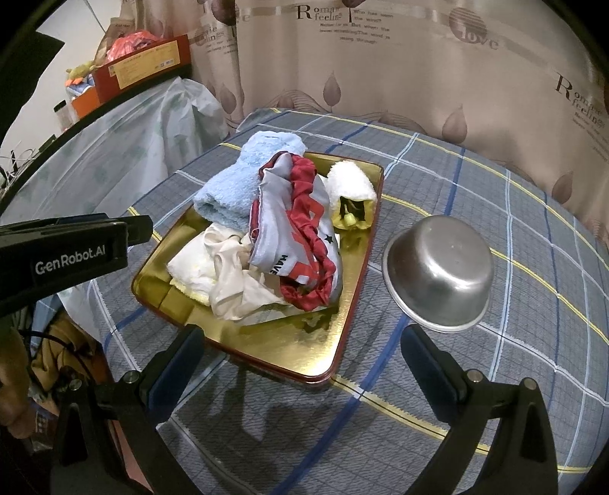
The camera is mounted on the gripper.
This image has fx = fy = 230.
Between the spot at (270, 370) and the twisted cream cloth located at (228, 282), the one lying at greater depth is the twisted cream cloth located at (228, 282).
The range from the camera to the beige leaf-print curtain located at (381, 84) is 15 in.
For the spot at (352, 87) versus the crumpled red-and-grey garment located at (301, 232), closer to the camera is the crumpled red-and-grey garment located at (301, 232).
